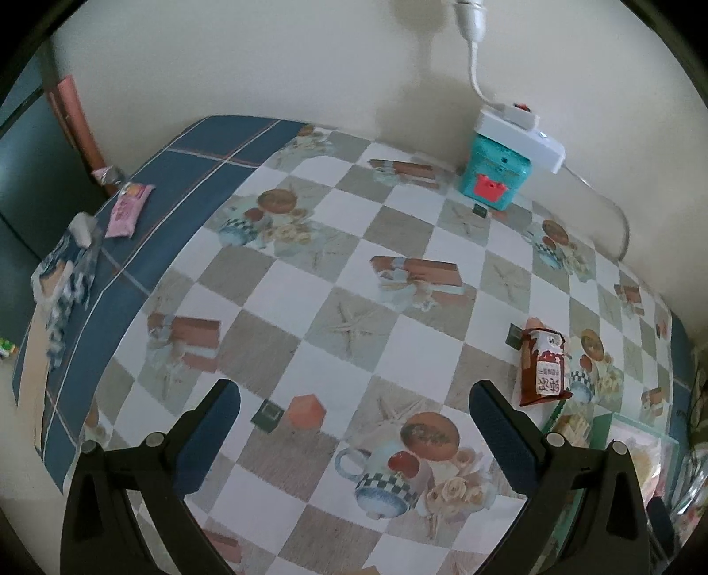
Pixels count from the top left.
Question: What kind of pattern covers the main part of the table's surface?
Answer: Grey and white checks with printed pictures

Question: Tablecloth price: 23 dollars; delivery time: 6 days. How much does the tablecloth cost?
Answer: 23 dollars

Question: Tell which is farther away: the dark red packet located at column 542, row 367 or the teal box located at column 494, row 176.
Answer: teal box

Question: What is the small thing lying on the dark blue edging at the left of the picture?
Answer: A pink packet

Question: Out of point column 482, row 408 and point column 201, row 276, which one is the farther away?
Answer: point column 201, row 276

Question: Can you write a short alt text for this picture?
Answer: Gripper over a checkered tabletop with snack packets

